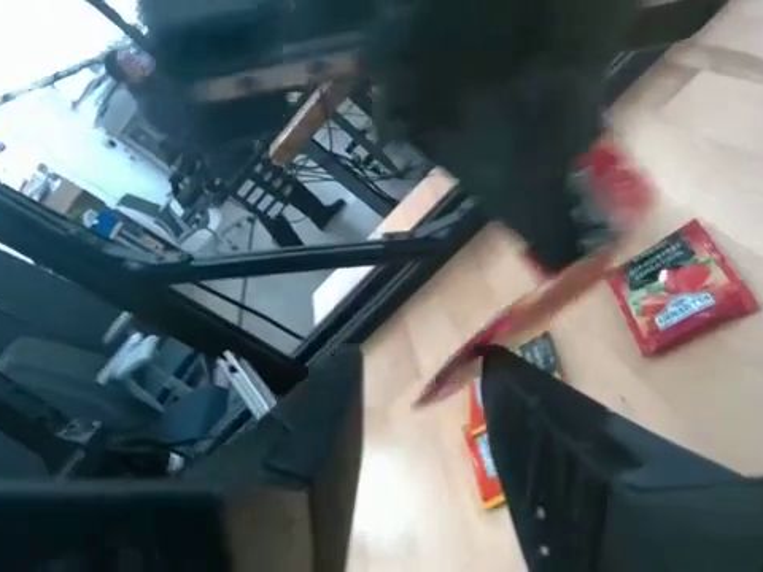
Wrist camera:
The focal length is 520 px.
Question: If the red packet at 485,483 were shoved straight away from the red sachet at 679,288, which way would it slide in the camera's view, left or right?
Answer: left

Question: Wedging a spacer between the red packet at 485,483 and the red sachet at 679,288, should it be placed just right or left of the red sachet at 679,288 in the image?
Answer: left

